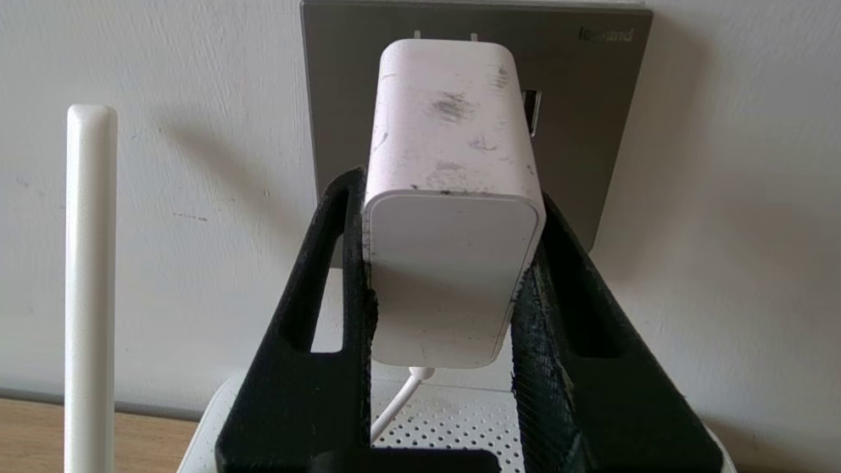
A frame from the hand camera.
The adapter at [449, 213] has a width of 2.9 cm.
The wall socket at [588, 112] has a depth from the camera of 13.7 cm.
The true length of the adapter at [449, 213], not its pixel size, is 7.0 cm.
Of the adapter at [449, 213] and the router at [437, 434], the one farther from the camera is the router.
